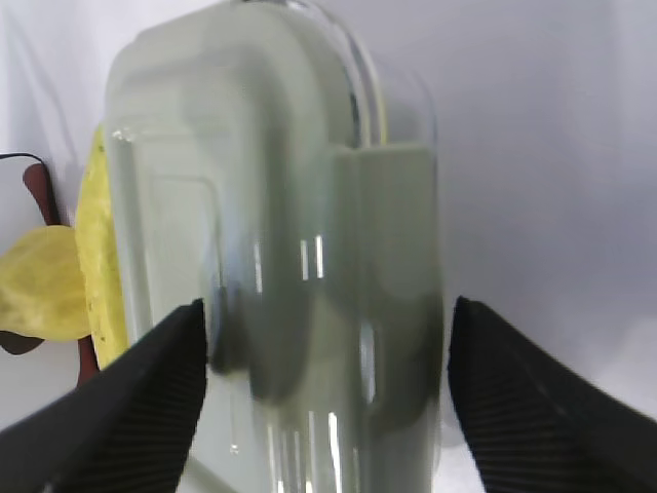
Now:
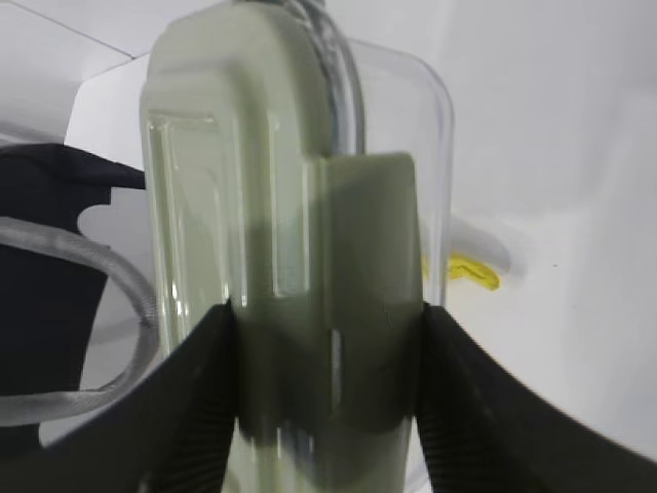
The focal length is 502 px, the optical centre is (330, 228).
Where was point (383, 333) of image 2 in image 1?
moved
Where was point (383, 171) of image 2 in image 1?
moved
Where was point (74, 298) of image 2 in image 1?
out of view
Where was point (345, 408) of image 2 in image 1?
moved
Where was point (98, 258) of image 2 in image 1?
out of view
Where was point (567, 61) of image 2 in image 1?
out of view
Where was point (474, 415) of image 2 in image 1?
on the gripper
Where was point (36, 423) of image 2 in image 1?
out of view
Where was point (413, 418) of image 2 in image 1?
on the gripper
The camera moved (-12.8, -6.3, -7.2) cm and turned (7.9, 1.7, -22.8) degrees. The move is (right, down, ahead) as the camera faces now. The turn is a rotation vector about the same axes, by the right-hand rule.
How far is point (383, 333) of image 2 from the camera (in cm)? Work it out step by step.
Same point in image 1: it moved, so can't triangulate
Depth by eye ≈ 9.8 cm
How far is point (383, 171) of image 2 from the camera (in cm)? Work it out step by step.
Same point in image 1: it moved, so can't triangulate
Depth by eye ≈ 9.2 cm
